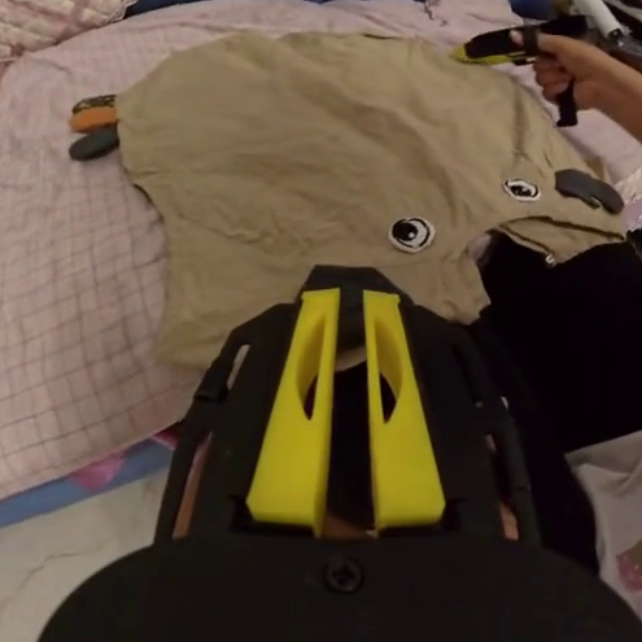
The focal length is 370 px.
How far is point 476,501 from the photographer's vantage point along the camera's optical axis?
2.45 inches

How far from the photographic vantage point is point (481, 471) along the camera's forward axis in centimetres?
6.7

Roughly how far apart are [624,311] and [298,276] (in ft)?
1.245

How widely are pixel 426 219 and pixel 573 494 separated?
0.998ft

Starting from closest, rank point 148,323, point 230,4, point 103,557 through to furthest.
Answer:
point 148,323 → point 230,4 → point 103,557

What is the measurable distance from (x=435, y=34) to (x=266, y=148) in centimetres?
61.4

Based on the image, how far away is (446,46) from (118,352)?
80.9cm

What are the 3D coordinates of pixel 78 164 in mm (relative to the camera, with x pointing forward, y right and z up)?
(360, -296, 180)

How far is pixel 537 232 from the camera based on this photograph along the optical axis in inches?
14.16

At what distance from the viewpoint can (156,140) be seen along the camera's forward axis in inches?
14.51

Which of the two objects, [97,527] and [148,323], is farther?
[97,527]

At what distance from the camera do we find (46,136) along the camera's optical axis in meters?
0.383

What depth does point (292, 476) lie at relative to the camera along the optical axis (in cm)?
7.0

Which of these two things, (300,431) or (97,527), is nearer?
(300,431)

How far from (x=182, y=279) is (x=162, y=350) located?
0.211 ft

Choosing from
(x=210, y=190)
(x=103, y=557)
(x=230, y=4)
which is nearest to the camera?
(x=210, y=190)

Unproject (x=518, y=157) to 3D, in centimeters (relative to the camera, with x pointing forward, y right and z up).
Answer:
(40.5, 25.9, 21.4)

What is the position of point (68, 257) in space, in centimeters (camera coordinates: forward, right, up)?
(30.6, -24.8, 5.7)

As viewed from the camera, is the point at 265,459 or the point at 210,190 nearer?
the point at 265,459

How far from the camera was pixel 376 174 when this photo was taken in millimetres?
375

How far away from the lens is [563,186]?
374 millimetres

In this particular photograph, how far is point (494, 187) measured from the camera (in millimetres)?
381

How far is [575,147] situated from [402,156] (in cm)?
36.1
